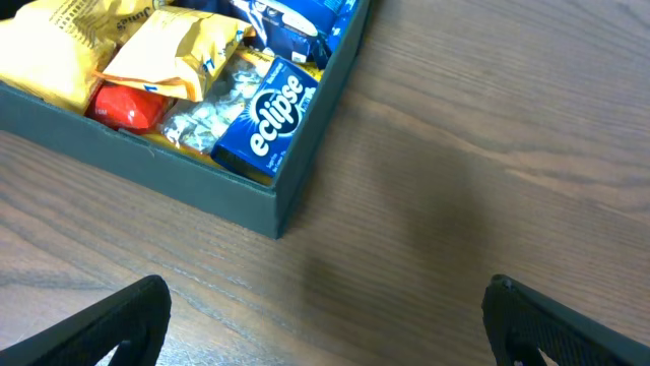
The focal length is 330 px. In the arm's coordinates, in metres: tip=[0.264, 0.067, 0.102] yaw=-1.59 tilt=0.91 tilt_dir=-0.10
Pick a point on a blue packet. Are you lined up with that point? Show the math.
Blue packet: pixel (254, 142)
Going straight down, the gripper lands at: (300, 326)
Offset right in the picture ~ -0.031 m
Offset up in the picture ~ 0.083 m
Picture right, in the arm's axes = (cos(yaw), sin(yaw)) = (cos(-1.59), sin(-1.59)) = (-0.019, -1.000)
Picture up, in the arm's axes = (-sin(yaw), cos(yaw)) = (1.000, -0.019)
Move = offset right * picture right + offset up * picture up = -0.031 * (-0.019, -1.000) + 0.083 * (1.000, -0.019) = (0.084, 0.029) m
Target = tip + move = (0.264, 0.067) + (0.084, 0.029) = (0.348, 0.096) m
Distance to move = sqrt(0.084**2 + 0.029**2) = 0.089 m
Lined up (within 0.02 m)? 0.089 >= 0.02, so no
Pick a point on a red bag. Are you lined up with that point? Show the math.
Red bag: pixel (129, 108)
Going straight down, the gripper lands at: (300, 326)
Offset right in the picture ~ -0.104 m
Offset up in the picture ~ 0.108 m
Picture right, in the arm's axes = (cos(yaw), sin(yaw)) = (cos(-1.59), sin(-1.59)) = (-0.019, -1.000)
Picture up, in the arm's axes = (-sin(yaw), cos(yaw)) = (1.000, -0.019)
Move = offset right * picture right + offset up * picture up = -0.104 * (-0.019, -1.000) + 0.108 * (1.000, -0.019) = (0.110, 0.102) m
Target = tip + move = (0.264, 0.067) + (0.110, 0.102) = (0.374, 0.169) m
Distance to move = sqrt(0.110**2 + 0.102**2) = 0.150 m
Lined up (within 0.02 m)? 0.150 >= 0.02, so no
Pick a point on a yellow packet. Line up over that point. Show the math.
Yellow packet: pixel (170, 60)
Going straight down, the gripper lands at: (300, 326)
Offset right in the picture ~ -0.077 m
Offset up in the picture ~ 0.121 m
Picture right, in the arm's axes = (cos(yaw), sin(yaw)) = (cos(-1.59), sin(-1.59)) = (-0.019, -1.000)
Picture up, in the arm's axes = (-sin(yaw), cos(yaw)) = (1.000, -0.019)
Move = offset right * picture right + offset up * picture up = -0.077 * (-0.019, -1.000) + 0.121 * (1.000, -0.019) = (0.122, 0.075) m
Target = tip + move = (0.264, 0.067) + (0.122, 0.075) = (0.386, 0.142) m
Distance to move = sqrt(0.122**2 + 0.075**2) = 0.143 m
Lined up before the move (within 0.02 m)? 0.143 >= 0.02, so no
